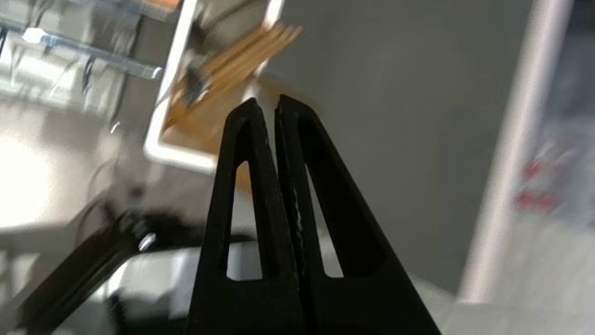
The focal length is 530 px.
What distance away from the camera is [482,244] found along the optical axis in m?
0.311

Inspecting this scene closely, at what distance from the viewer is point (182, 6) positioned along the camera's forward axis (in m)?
0.404

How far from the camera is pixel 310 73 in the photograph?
477 mm

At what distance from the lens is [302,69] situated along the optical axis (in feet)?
1.597
